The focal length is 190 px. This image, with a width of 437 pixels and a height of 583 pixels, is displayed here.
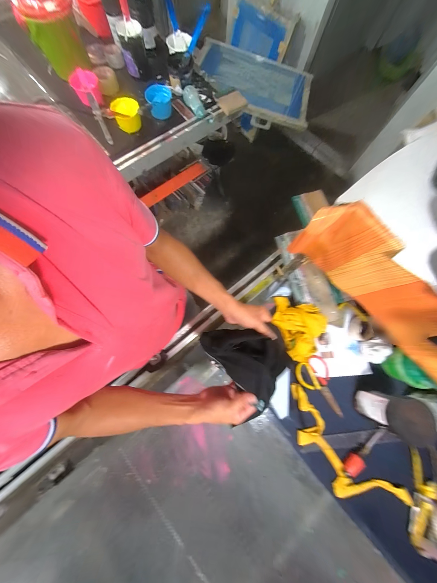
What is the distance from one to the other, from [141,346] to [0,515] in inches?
25.19

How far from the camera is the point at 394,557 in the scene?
51.5cm

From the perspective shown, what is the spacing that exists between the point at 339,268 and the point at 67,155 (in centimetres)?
49.9

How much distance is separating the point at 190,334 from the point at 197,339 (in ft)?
0.119

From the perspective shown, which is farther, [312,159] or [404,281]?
[312,159]

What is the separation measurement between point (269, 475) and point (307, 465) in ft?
0.393

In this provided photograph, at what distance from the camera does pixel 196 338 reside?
64.9 centimetres

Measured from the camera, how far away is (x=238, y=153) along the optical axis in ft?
5.559

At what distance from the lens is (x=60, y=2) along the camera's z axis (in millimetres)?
631

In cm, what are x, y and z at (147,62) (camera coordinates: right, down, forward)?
(-30.7, -98.6, 82.1)

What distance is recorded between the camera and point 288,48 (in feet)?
4.187

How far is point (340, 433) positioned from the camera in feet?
1.966

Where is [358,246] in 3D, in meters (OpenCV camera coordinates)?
(0.273, -0.088, 0.372)

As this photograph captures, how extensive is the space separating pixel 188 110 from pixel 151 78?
0.732 ft

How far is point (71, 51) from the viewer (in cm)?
72.0

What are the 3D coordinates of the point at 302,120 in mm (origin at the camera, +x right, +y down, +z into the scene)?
(468, -952, 1059)

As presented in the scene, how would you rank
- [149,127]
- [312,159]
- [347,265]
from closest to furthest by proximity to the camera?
[347,265]
[149,127]
[312,159]

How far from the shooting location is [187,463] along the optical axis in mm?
562

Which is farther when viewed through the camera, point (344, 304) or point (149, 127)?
point (149, 127)

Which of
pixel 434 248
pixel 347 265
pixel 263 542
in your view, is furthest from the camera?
pixel 263 542

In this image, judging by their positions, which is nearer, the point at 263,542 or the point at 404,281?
the point at 404,281

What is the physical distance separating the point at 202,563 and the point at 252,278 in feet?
2.660

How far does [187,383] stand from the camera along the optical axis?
0.616m
